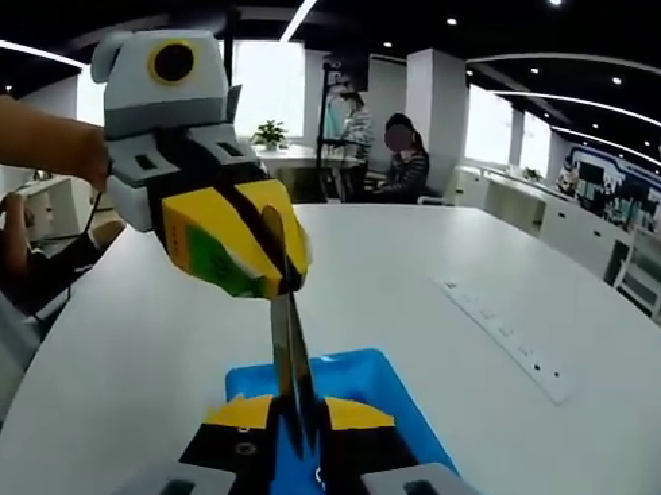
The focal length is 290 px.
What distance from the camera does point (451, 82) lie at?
11.799 ft

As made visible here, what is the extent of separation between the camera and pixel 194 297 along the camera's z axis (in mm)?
343

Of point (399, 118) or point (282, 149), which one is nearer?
point (399, 118)

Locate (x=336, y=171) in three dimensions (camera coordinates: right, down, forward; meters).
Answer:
(0.058, -0.631, 2.329)

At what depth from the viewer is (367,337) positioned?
0.304 meters

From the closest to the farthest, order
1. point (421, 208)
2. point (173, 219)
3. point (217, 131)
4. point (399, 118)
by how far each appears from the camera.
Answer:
point (173, 219) → point (217, 131) → point (421, 208) → point (399, 118)

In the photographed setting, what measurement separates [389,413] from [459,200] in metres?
3.567

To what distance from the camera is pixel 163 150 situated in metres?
0.128

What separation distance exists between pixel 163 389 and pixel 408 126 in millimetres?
2171

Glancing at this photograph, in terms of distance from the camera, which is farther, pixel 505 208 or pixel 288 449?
pixel 505 208

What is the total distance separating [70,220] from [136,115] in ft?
11.505

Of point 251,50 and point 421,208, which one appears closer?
point 421,208

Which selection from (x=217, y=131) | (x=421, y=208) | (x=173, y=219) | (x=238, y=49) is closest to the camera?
(x=173, y=219)

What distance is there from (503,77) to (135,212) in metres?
5.876

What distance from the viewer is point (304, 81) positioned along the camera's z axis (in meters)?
3.966

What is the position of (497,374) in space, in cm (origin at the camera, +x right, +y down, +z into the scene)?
(18.9, 13.3, 25.4)

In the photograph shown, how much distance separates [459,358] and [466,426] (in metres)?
0.094

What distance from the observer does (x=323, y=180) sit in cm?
237.3

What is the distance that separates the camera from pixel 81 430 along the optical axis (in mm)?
130

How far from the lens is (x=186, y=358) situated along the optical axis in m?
0.243

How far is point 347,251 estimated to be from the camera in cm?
52.2

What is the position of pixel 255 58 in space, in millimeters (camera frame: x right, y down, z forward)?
(-1050, -2936, 3582)

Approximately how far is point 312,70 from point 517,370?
475.5cm
